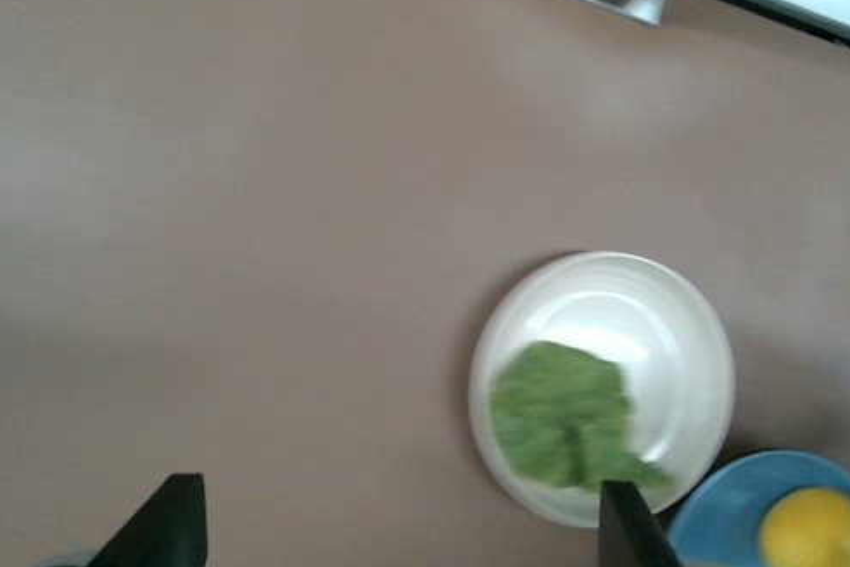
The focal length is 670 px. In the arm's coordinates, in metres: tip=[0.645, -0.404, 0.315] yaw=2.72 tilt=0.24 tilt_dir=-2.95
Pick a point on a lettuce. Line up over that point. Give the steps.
Lettuce: pixel (565, 415)
Where the gripper would land: (344, 371)
Error right in the image ~ 0.155 m
Error up in the image ~ -0.037 m
Image right, in the arm's axes = (cos(yaw), sin(yaw)) = (cos(2.72), sin(2.72)) = (-0.912, 0.409)
Image up, in the arm's axes = (-sin(yaw), cos(yaw)) = (-0.409, -0.912)
Move = error right * image right + error up * image up = 0.155 * (-0.912, 0.409) + (-0.037) * (-0.409, -0.912) = (-0.126, 0.097) m
New position = tip + move = (0.645, -0.404) + (-0.126, 0.097) = (0.519, -0.307) m
Length of the move = sqrt((-0.126)**2 + 0.097**2) = 0.159 m
Lined up to begin with (within 0.02 m)? 0.159 >= 0.02, so no
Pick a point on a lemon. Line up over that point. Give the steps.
Lemon: pixel (819, 538)
Where the gripper would land: (344, 371)
Error right in the image ~ 0.320 m
Error up in the image ~ -0.123 m
Image right, in the arm's axes = (cos(yaw), sin(yaw)) = (cos(2.72), sin(2.72)) = (-0.912, 0.409)
Image up, in the arm's axes = (-sin(yaw), cos(yaw)) = (-0.409, -0.912)
Move = error right * image right + error up * image up = 0.320 * (-0.912, 0.409) + (-0.123) * (-0.409, -0.912) = (-0.242, 0.243) m
New position = tip + move = (0.645, -0.404) + (-0.242, 0.243) = (0.403, -0.161) m
Length of the move = sqrt((-0.242)**2 + 0.243**2) = 0.343 m
Lined up to begin with (within 0.02 m)? 0.343 >= 0.02, so no
